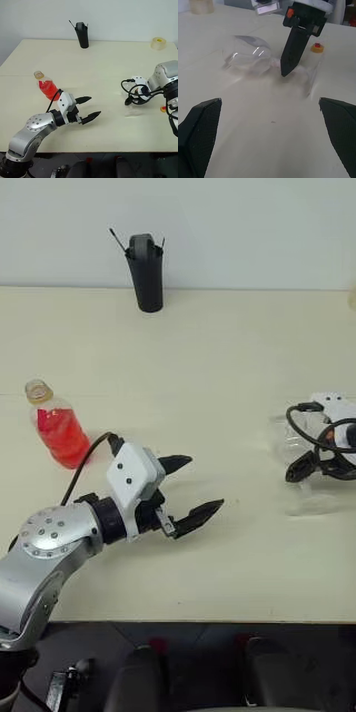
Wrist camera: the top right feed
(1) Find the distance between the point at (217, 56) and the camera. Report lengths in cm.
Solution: 33.4
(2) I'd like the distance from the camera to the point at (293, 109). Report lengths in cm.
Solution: 22.6
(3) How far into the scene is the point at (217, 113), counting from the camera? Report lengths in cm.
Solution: 9.3
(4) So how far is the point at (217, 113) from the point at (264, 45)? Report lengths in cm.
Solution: 21.8
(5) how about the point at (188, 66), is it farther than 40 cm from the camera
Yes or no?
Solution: no
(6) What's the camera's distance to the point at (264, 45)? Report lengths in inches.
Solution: 11.2
